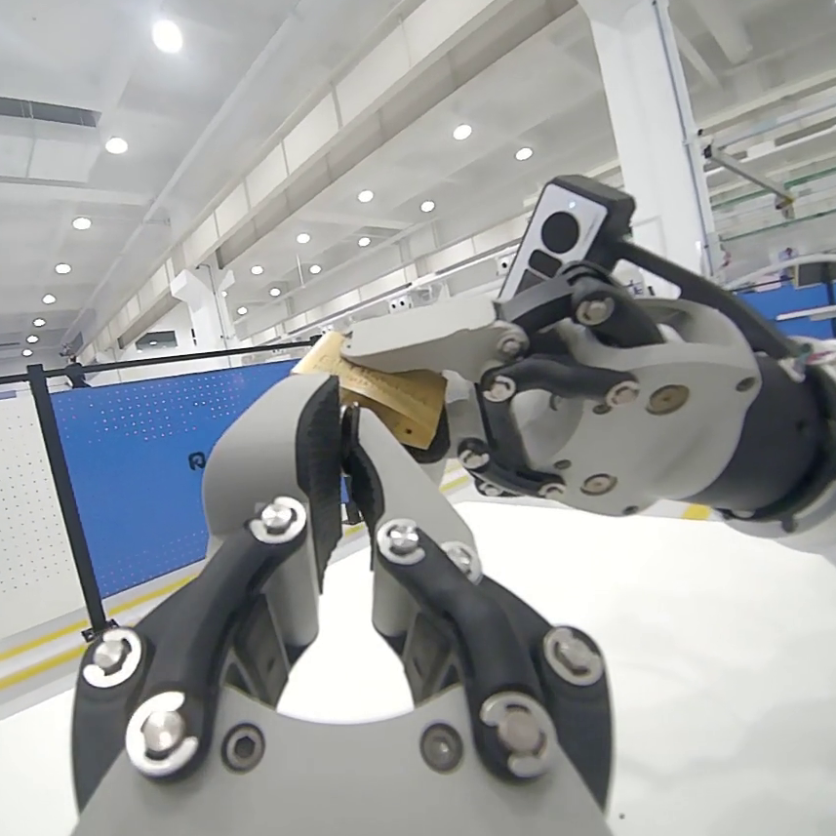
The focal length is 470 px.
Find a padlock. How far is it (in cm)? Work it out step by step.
Location: (406, 404)
Endpoints: (317, 341), (439, 421)
Size in the image = √((439 − 317)² + (421 − 341)²) = 146 px
Actual size ≈ 4.6 cm
Distance = focal length × actual size / size in the image = 470 × 4.6 / 146 = 14.8 cm
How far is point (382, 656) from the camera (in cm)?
40.8
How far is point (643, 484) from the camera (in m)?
0.156
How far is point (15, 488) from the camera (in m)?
1.838
